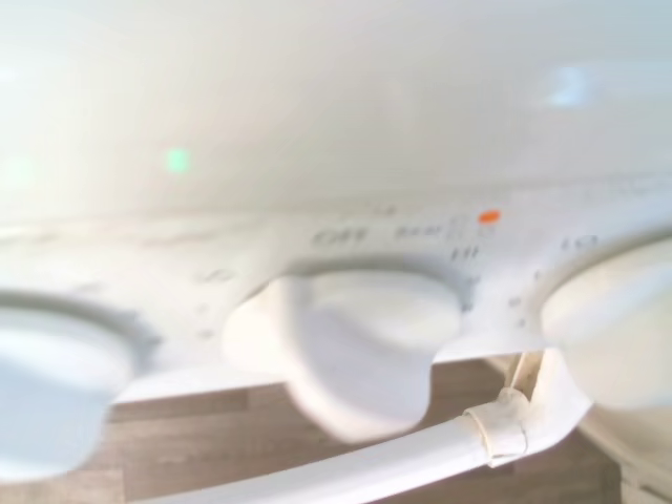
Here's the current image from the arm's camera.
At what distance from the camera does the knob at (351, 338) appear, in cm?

Looks like 11.8 centimetres.

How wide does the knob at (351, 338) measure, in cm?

Around 2.9 centimetres, I'd say.

